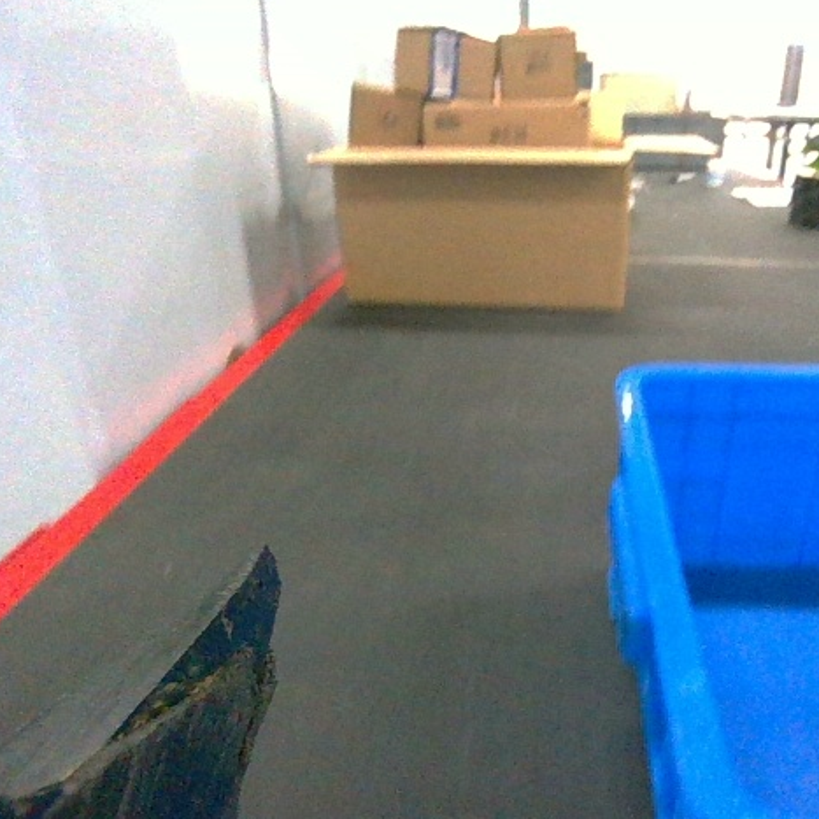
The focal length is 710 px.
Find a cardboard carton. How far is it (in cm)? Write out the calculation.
Pixel: (384, 116)
Endpoints: (351, 114), (421, 114)
Size in the image = 421 - 351 = 70 px
Real size ≈ 11.2 cm
Distance = focal length · real size / size in the image = 710 · 11.2 / 70 = 113.6 cm
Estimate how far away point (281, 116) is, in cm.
112.1
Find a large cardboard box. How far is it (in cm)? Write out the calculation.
Pixel: (462, 121)
Endpoints: (425, 123), (588, 123)
Size in the image = 588 - 425 = 163 px
Real size ≈ 24.7 cm
Distance = focal length · real size / size in the image = 710 · 24.7 / 163 = 107.6 cm
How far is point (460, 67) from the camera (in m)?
1.058
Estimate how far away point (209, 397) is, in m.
0.868
